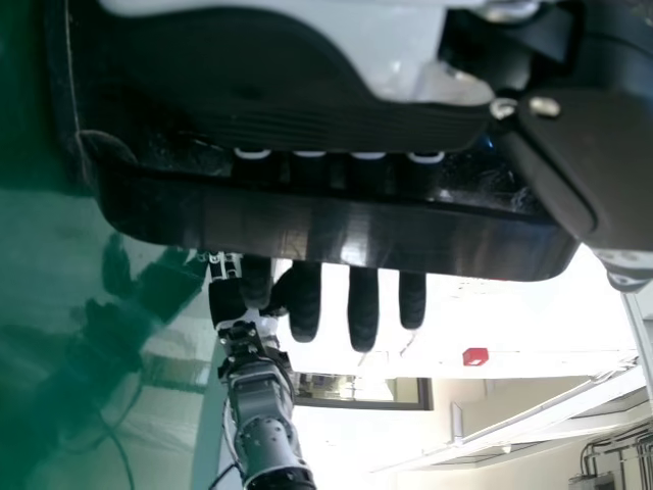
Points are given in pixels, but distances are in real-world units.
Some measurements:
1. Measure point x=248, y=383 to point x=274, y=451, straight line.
Approx. 6.8 centimeters.
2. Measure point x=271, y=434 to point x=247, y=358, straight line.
Approx. 7.1 centimeters.
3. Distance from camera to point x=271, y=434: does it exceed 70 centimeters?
No.
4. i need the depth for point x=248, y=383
Approx. 33.5 centimeters.
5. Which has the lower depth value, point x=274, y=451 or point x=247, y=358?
Point x=274, y=451.
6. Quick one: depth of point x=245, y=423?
Approx. 31.6 centimeters.
